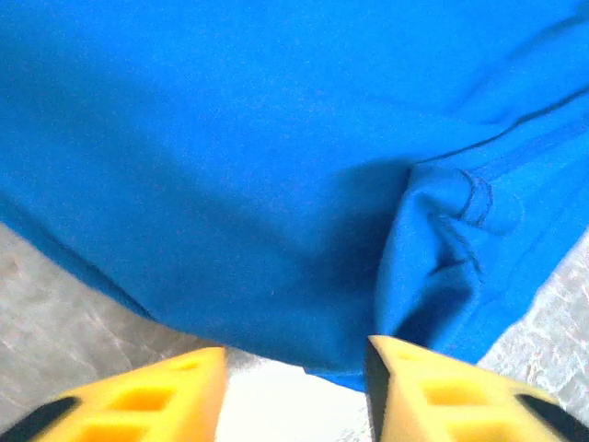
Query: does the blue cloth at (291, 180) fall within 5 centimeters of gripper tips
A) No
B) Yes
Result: A
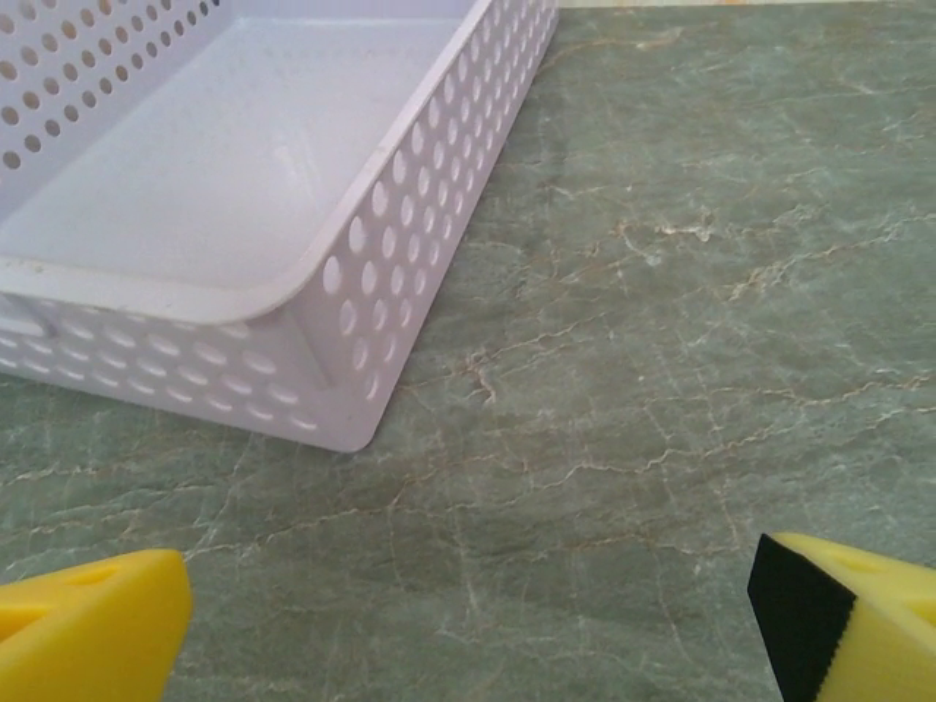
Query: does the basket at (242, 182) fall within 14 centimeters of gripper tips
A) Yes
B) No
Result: B
